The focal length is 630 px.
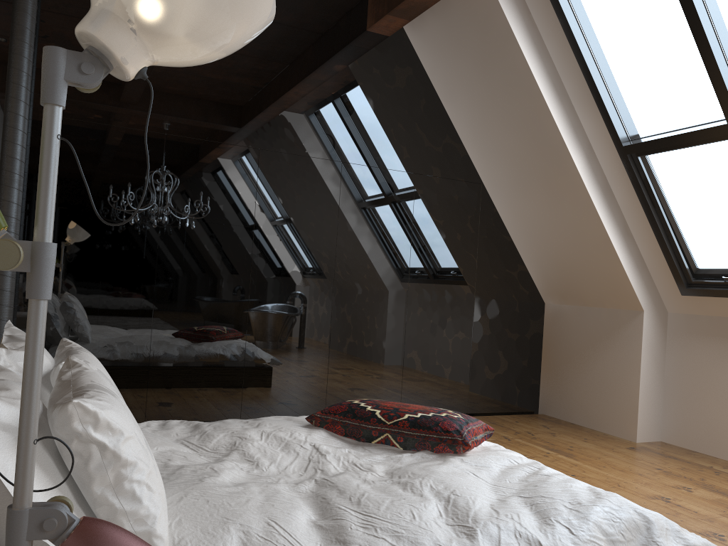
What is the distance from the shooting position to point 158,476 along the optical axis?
1.48 m

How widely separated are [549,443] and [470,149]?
246 centimetres

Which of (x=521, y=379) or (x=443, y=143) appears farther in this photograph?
(x=521, y=379)

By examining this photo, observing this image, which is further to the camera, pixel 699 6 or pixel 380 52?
pixel 380 52

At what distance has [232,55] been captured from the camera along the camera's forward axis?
14.9 feet

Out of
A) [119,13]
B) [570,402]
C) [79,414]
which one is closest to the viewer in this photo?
[119,13]

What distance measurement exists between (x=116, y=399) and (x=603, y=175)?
3979 millimetres

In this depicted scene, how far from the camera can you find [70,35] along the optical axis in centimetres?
408

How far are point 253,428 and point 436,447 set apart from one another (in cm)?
76

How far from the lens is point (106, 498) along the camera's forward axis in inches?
52.5

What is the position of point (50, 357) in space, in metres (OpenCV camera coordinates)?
(-1.14, 0.31, 2.30)

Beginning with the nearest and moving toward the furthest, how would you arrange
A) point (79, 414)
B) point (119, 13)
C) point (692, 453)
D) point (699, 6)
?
point (119, 13) → point (79, 414) → point (699, 6) → point (692, 453)

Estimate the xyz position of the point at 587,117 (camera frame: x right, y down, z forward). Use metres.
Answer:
(1.57, -1.09, 4.44)

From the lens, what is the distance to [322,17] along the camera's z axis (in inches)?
190

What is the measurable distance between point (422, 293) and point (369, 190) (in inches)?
37.9

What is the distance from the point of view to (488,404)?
552cm

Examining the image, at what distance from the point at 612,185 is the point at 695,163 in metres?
0.65

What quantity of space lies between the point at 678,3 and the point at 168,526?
3693 millimetres

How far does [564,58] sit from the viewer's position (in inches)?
169

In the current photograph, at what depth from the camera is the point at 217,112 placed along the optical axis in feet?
14.7

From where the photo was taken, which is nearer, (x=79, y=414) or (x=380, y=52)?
(x=79, y=414)

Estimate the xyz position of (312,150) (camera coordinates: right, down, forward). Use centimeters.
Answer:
(-39, -93, 480)

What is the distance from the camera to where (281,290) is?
4701 millimetres
